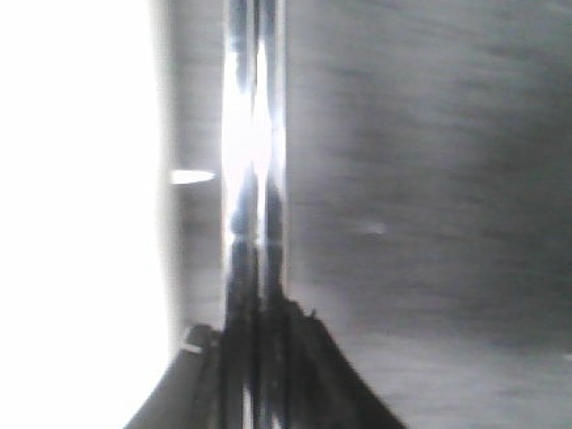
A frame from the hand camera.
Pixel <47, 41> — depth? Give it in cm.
14.7

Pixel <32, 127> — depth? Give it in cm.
15.3

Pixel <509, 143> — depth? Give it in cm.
14.9

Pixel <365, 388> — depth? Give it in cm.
9.1

